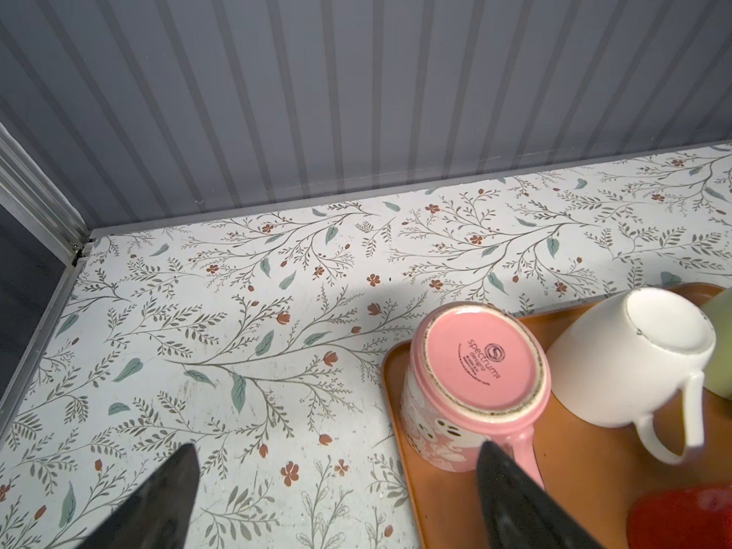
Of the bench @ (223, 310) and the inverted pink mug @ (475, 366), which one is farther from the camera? The bench.
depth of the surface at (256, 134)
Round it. 44 cm.
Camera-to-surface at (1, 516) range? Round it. 25 cm.
